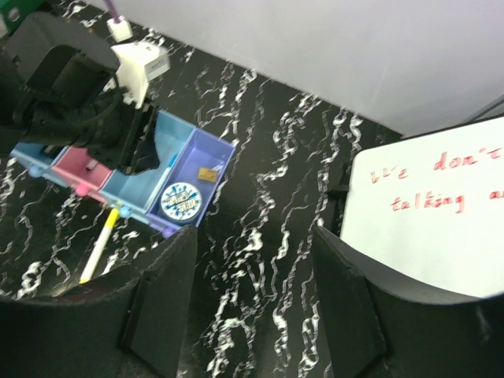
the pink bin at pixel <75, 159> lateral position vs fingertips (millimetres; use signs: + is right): -282
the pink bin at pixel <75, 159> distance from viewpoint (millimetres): 486
